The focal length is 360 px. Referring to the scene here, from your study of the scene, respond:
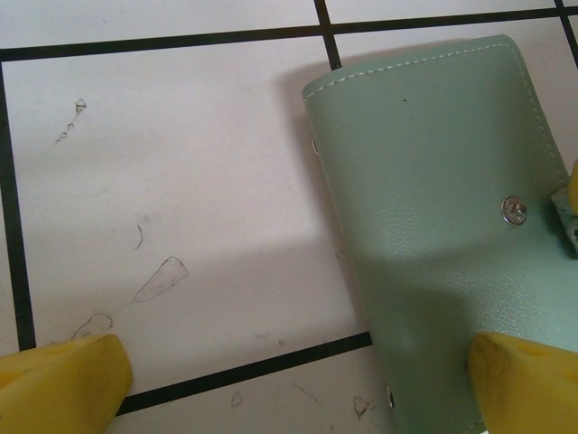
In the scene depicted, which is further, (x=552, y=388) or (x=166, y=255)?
(x=166, y=255)

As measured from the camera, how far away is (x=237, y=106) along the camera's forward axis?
11.0 cm

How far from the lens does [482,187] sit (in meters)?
0.099

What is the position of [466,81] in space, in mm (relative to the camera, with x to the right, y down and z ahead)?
(52, -40, 103)

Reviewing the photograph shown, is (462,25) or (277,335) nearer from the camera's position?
(277,335)

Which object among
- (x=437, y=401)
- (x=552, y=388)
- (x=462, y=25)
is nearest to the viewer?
(x=552, y=388)

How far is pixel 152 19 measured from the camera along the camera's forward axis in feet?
0.358

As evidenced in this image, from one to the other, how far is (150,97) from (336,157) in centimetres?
5.8

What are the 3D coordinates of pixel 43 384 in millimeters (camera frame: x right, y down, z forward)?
(-47, 32, 68)

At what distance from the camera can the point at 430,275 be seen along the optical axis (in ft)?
0.306

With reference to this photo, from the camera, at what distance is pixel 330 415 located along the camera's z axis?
3.90 inches

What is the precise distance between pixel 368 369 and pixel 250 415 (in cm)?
3.6

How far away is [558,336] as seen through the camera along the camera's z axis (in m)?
0.097

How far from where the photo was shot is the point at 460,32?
5.12 inches

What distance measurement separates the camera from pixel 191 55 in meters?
0.110

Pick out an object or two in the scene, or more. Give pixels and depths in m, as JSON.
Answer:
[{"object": "small metal stud", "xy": [514, 211], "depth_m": 0.100}, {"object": "card holder", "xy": [433, 181], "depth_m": 0.097}]

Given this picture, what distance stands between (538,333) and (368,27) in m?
0.109
